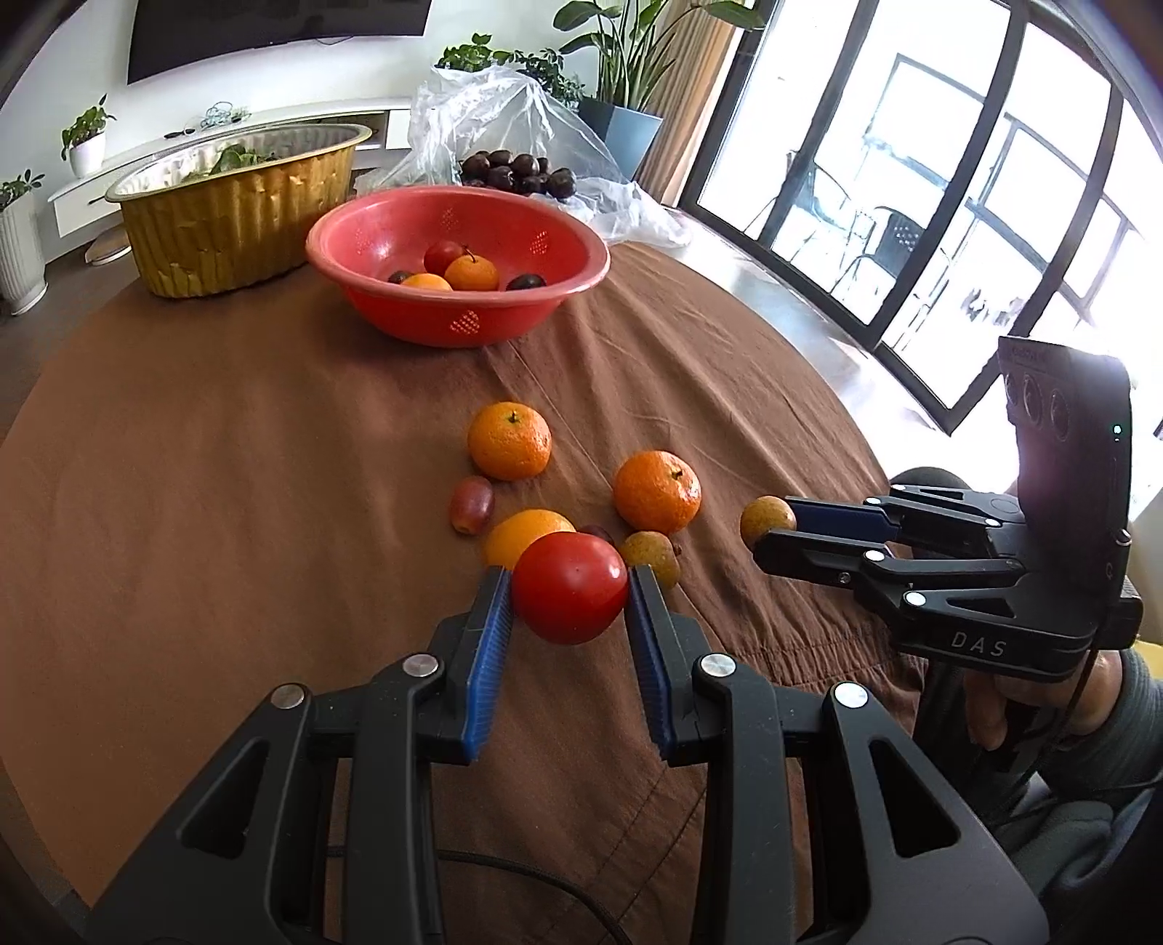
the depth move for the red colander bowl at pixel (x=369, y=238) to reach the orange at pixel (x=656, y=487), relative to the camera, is closer
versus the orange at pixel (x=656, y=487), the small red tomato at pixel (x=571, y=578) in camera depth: closer
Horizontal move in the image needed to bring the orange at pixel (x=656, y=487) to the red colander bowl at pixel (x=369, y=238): left.
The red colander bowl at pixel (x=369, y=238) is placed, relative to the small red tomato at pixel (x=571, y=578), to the left in this shot.
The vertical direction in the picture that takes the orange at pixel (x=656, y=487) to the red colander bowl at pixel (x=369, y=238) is up.
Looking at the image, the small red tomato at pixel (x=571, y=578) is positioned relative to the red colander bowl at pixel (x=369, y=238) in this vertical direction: down.
